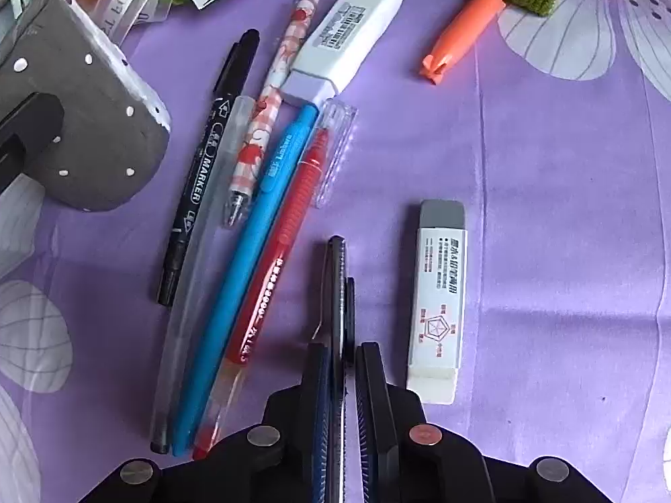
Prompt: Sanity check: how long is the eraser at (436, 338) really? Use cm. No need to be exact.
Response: Roughly 7 cm

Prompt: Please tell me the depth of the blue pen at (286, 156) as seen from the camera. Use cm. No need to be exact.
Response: Roughly 15 cm

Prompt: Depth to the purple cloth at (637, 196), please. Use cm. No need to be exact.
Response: Roughly 13 cm

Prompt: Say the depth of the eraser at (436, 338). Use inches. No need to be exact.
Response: Roughly 5 in

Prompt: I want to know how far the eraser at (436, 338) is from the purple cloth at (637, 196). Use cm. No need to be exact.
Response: Roughly 10 cm

